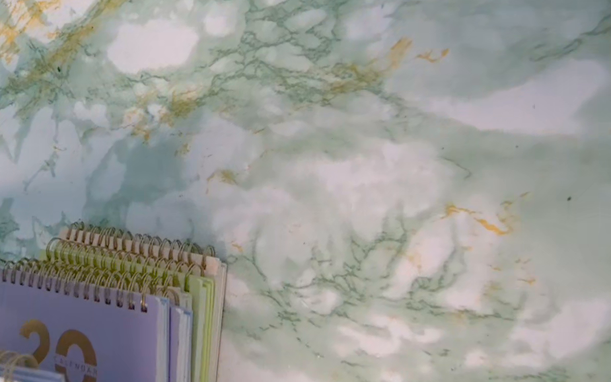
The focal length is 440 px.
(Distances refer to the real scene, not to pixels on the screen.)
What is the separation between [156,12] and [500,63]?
0.212 meters

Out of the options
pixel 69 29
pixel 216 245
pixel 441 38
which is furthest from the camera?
pixel 69 29

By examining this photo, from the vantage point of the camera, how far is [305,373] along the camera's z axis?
0.243 metres

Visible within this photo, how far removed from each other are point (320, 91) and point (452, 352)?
13.6 cm

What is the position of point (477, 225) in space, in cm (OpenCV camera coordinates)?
(7.3, 1.5, 22.5)

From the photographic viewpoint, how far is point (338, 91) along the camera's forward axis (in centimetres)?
25.1

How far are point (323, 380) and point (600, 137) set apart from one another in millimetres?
158

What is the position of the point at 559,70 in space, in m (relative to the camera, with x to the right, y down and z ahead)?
(0.104, -0.048, 0.221)

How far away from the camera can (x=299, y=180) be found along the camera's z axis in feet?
0.833

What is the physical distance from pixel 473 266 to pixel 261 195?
0.356 ft

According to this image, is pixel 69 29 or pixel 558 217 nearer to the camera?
pixel 558 217

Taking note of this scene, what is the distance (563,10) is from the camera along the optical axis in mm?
223

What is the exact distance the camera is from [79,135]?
0.313 m

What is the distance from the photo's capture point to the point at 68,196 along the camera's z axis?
1.026ft

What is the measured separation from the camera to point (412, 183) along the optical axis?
0.235 m

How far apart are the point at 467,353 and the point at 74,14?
0.341 m

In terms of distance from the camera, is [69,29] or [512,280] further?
[69,29]

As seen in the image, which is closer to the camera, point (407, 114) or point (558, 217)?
point (558, 217)

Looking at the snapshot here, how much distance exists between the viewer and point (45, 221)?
0.320 meters

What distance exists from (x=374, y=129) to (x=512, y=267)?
84mm

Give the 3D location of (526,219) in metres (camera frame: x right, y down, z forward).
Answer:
(0.091, 0.012, 0.220)

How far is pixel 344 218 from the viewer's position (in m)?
0.244

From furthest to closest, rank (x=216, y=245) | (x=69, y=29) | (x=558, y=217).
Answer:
(x=69, y=29)
(x=216, y=245)
(x=558, y=217)
